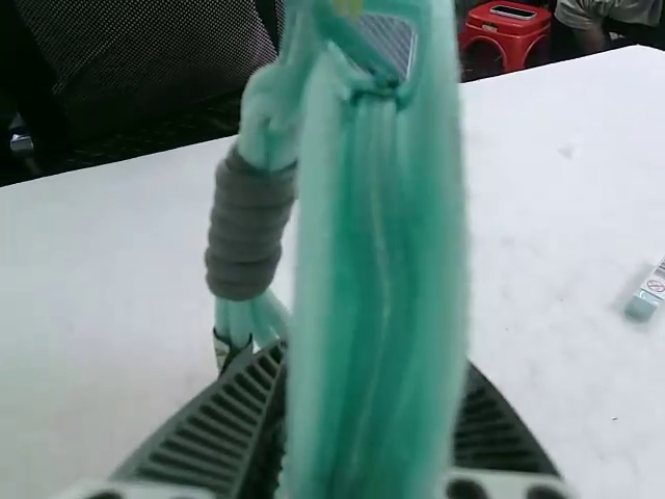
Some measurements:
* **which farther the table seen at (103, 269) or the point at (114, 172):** the point at (114, 172)
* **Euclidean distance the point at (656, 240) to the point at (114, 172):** 39.4 centimetres
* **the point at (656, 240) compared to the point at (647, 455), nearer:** the point at (647, 455)
